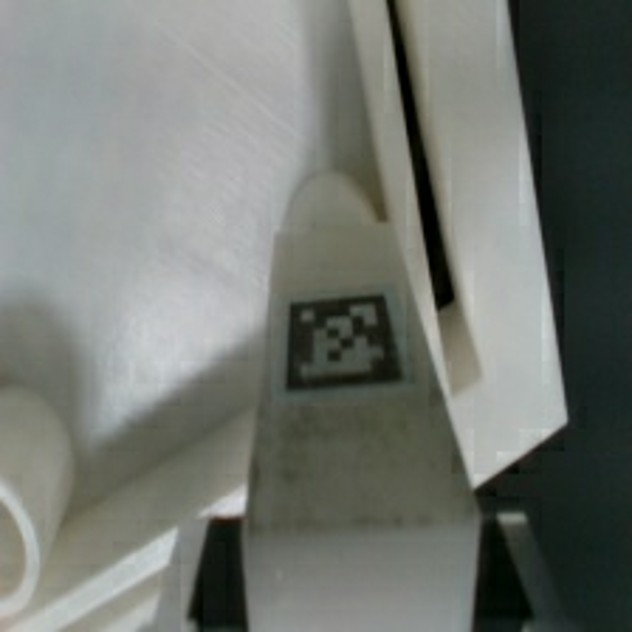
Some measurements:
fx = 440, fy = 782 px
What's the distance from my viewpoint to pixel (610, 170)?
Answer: Approximately 13.6 cm.
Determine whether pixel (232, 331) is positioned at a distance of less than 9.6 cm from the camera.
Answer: Nope
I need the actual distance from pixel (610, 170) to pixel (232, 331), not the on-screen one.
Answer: Around 11.9 cm, point to point.
